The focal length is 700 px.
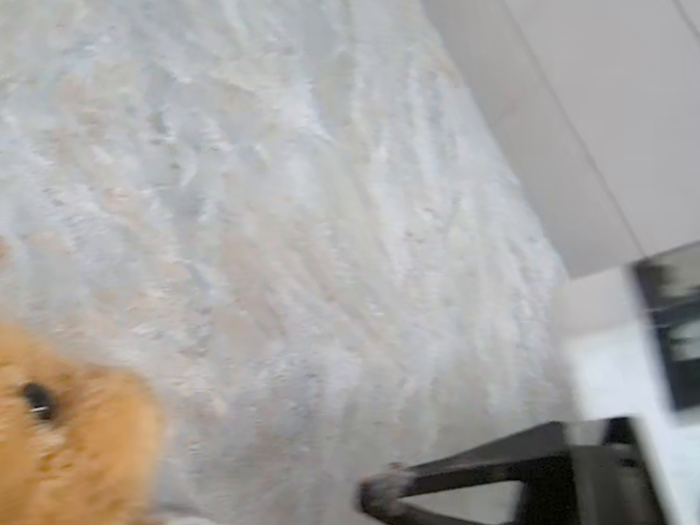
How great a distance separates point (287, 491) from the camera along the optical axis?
0.364m

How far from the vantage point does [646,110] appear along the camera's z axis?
737mm

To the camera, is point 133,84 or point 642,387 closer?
point 642,387

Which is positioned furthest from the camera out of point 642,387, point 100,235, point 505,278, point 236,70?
point 505,278

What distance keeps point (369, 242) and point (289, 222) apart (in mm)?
74

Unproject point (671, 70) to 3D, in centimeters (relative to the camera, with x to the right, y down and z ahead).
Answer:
(28.7, -15.6, 72.4)

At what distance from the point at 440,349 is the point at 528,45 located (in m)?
0.399

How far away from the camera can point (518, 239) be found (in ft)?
2.241

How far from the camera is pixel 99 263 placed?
35.5 cm

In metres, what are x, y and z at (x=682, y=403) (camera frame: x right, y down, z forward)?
(0.084, 0.036, 0.190)

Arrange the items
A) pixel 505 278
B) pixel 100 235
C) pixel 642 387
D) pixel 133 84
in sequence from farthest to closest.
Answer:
pixel 505 278
pixel 133 84
pixel 100 235
pixel 642 387

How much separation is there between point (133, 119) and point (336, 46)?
0.820 ft

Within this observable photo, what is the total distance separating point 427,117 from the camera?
67.4cm

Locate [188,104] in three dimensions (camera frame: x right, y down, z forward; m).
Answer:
(-0.109, -0.093, 0.463)

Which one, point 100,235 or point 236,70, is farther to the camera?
point 236,70

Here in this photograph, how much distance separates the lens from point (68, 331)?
323mm

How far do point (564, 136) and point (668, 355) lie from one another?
0.624 m

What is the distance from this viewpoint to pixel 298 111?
54.2 cm

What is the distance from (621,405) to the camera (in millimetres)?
192

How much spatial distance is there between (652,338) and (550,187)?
62.7 centimetres

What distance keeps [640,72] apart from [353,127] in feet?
1.036

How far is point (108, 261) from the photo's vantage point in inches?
14.13

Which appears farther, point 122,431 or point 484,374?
point 484,374
